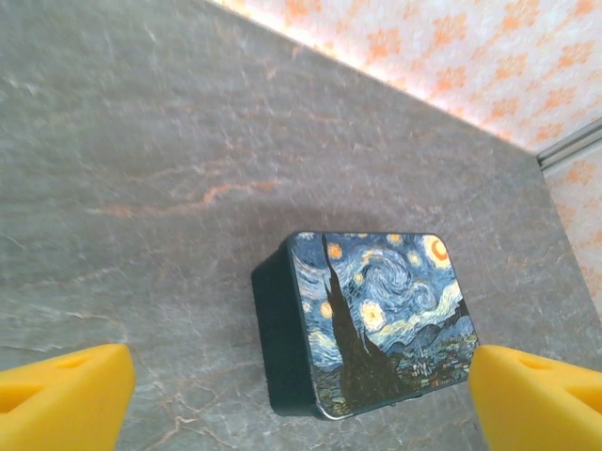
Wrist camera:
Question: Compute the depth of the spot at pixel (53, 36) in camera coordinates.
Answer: 32.7 cm

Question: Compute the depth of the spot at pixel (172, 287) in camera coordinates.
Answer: 28.6 cm

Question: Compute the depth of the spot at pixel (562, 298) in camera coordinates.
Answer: 56.4 cm

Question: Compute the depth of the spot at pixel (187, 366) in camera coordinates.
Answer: 26.8 cm

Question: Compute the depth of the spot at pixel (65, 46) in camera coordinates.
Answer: 32.8 cm

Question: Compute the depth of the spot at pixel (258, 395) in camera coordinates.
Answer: 28.4 cm

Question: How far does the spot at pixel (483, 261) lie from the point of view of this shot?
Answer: 50.2 cm

